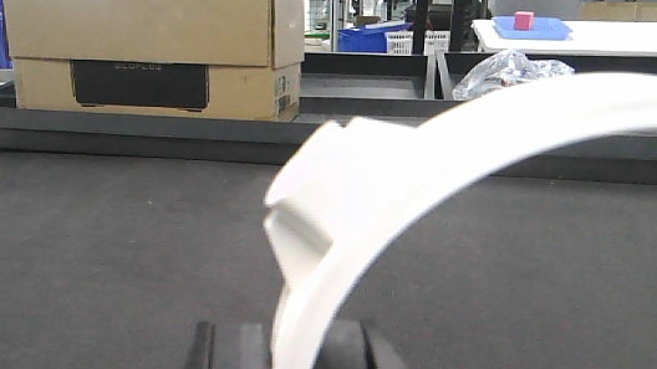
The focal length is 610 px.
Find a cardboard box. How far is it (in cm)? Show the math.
Pixel: (130, 46)
Edge pixels: (8, 48), (302, 50)
Span in pixels = √((302 − 8)² + (50 − 48)²) = 294 px
Actual span ≈ 50.1 cm
Distance = focal length × actual span ÷ span in pixels = 610 × 50.1 ÷ 294 = 103.9 cm
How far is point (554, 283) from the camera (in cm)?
69.7
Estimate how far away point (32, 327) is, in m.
0.651
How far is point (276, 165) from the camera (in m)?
1.008
